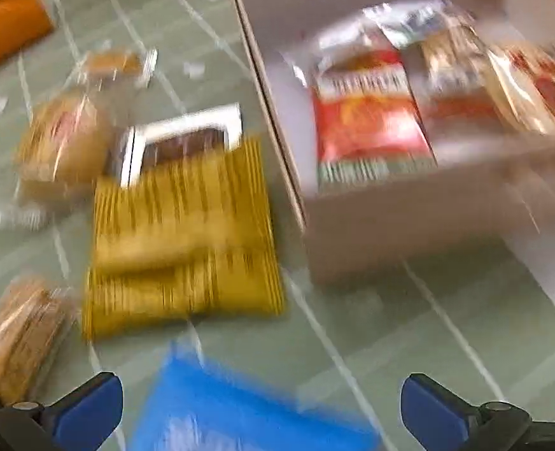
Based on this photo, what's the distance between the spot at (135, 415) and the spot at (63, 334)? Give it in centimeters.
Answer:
6 centimeters.
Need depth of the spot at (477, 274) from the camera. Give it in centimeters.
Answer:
20 centimeters.
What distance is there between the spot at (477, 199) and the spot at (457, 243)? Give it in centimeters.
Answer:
4 centimeters.
